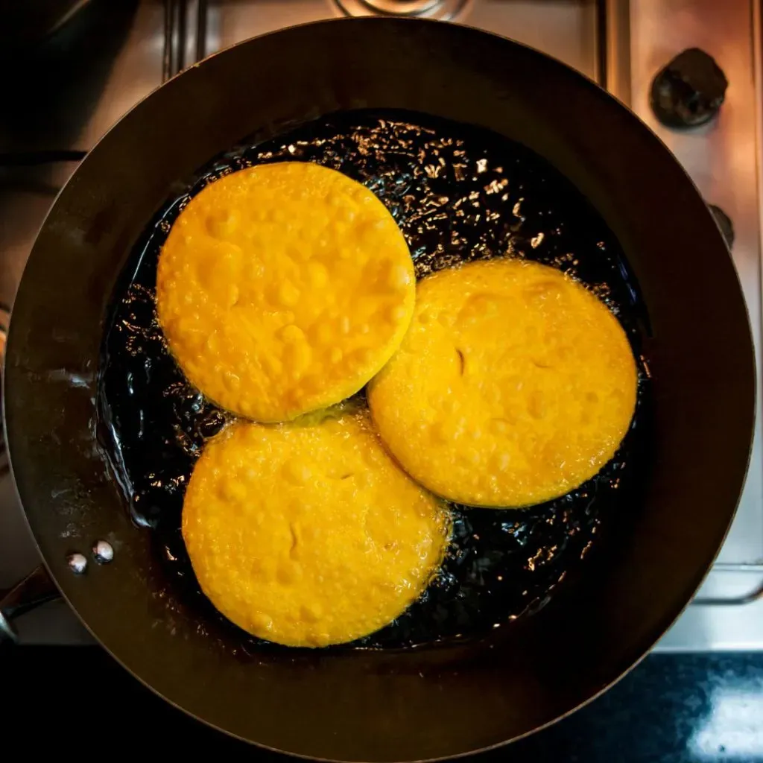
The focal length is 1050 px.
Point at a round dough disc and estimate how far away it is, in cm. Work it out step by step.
Pixel: (506, 385)
Edge pixels: (382, 438), (625, 335)
Apparent size = √((625 − 382)² + (438 − 335)²) = 264 px
True size ≈ 10.6 cm
Distance from the camera = focal length × true size / apparent size = 1050 × 10.6 / 264 = 42.2 cm
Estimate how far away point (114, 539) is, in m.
0.450
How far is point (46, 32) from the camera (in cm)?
46.0
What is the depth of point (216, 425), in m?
0.448
